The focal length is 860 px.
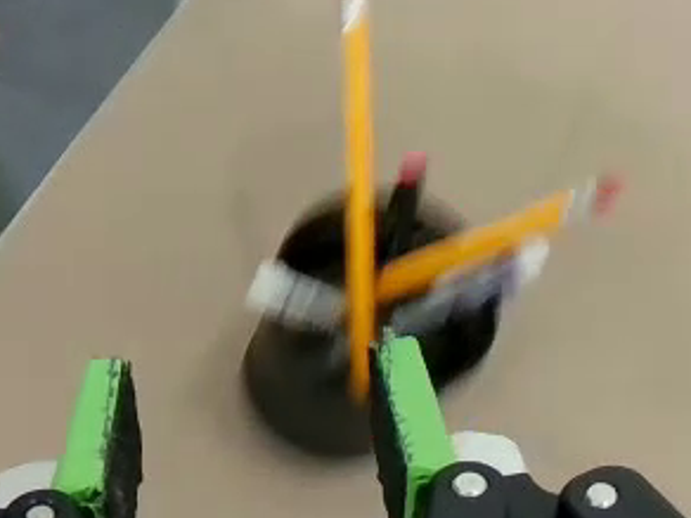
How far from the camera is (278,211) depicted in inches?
16.54

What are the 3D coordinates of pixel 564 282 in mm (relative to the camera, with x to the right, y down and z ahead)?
(114, 14, 436)

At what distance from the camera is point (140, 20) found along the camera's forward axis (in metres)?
1.638

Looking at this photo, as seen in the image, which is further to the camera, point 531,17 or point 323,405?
point 531,17

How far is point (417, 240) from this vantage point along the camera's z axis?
1.060 feet

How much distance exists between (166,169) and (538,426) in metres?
0.220

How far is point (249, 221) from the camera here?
41.4cm

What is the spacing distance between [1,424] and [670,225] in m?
0.366

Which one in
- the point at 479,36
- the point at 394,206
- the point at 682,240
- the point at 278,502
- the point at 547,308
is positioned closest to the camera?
the point at 394,206

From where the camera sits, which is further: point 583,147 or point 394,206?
point 583,147

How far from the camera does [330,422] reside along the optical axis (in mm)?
331

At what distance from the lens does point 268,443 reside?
364mm

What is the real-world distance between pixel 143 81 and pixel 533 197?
220 mm

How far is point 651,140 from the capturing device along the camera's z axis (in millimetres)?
500

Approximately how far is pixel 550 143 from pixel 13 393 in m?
0.317

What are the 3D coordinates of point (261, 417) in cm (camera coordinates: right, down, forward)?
(-3.5, 6.8, 36.2)

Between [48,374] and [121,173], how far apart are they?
11.0 cm

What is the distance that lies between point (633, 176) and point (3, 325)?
350 millimetres

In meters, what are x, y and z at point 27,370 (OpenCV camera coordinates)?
(-0.137, 0.051, 0.354)

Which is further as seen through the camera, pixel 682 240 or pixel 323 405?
pixel 682 240

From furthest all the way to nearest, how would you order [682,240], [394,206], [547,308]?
[682,240], [547,308], [394,206]

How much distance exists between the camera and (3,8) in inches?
62.14

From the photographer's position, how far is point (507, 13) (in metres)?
0.527
